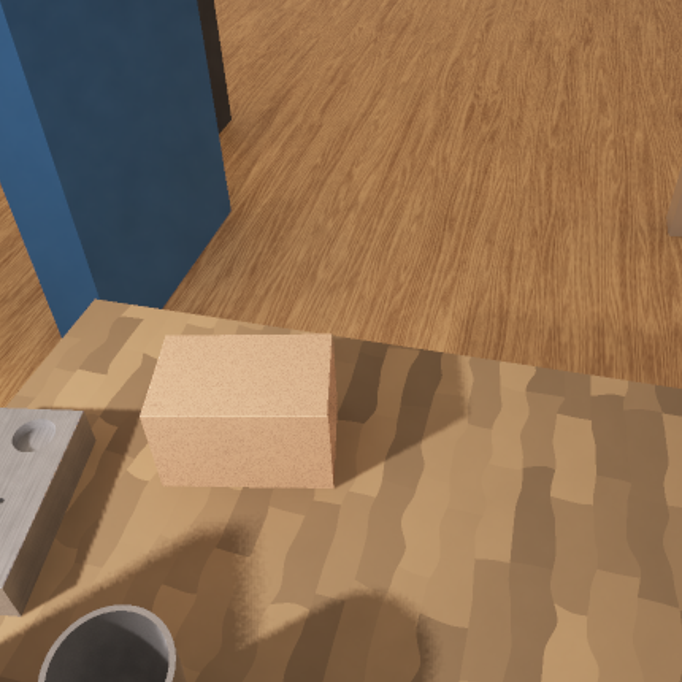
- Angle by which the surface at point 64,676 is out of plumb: 2 deg
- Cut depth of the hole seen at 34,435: 1 cm
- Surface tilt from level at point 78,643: 89 deg
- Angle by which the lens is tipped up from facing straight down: 48 deg
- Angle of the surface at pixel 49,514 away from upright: 0 deg
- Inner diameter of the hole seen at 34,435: 3 cm
